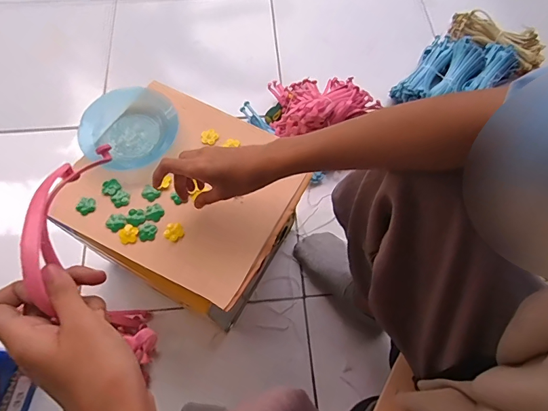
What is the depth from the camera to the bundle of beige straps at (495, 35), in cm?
92.1
